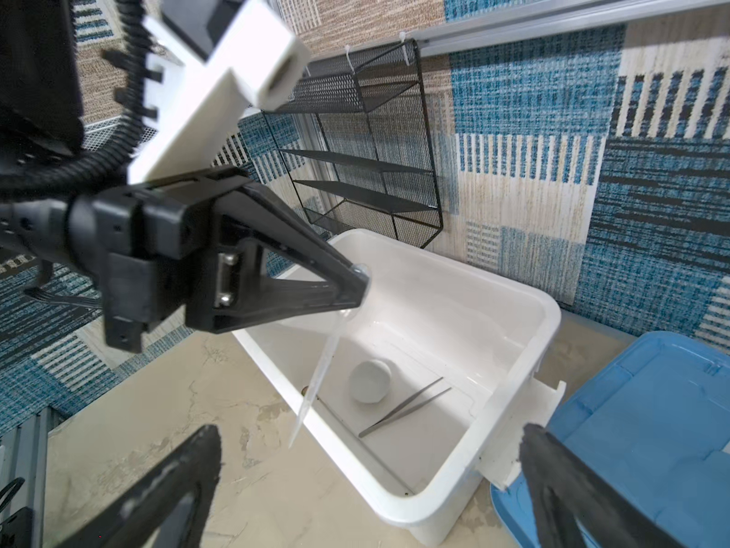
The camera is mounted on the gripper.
Please tell me whether the spot at (727,461) or the spot at (281,436) is farther from the camera. the spot at (281,436)
How far off is the spot at (685,79) from whoever took this picture? 29.4 cm
How far away from the viewer does the spot at (617,149) sit? 36.2 cm
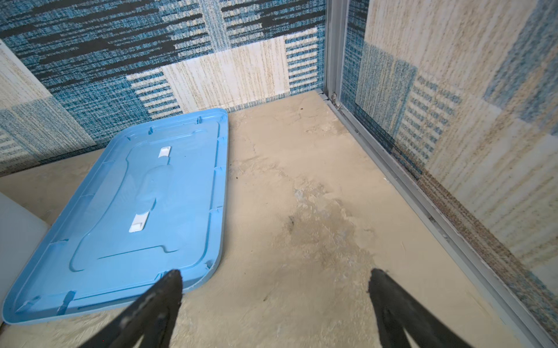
Please tell me whether the spot at (221,185) or the spot at (110,124) is farther from the camera. the spot at (110,124)
How far off is the spot at (98,282) from whoever took this picture? 22.5 cm
How far away from the viewer does the spot at (243,168) sit? 31.7 cm
